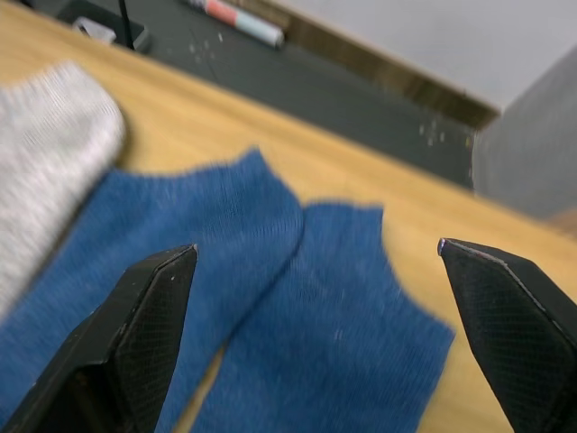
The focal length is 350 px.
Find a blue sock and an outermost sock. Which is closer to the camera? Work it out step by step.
Blue sock: pixel (335, 352), depth ≈ 15.0 cm
Outermost sock: pixel (60, 122), depth ≈ 17.6 cm
Depths: 15.0 < 17.6
Closer to the camera: blue sock
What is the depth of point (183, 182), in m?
0.165
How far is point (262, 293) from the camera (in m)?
0.156
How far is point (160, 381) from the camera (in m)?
0.075
